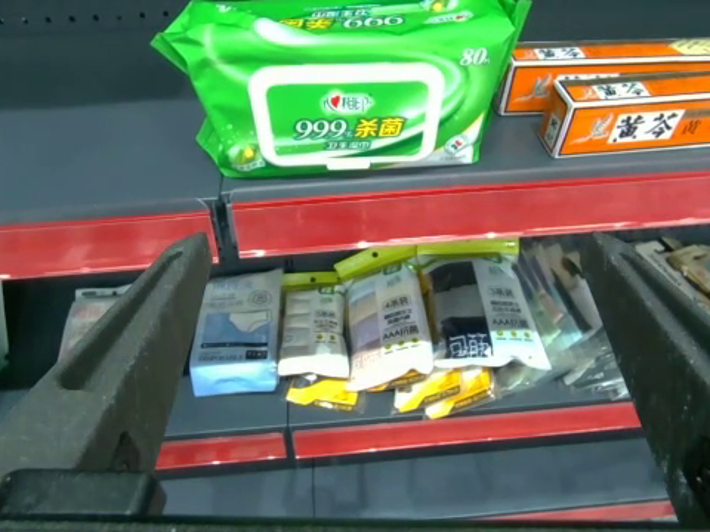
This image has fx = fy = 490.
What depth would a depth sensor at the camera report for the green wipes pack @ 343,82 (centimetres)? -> 27.9
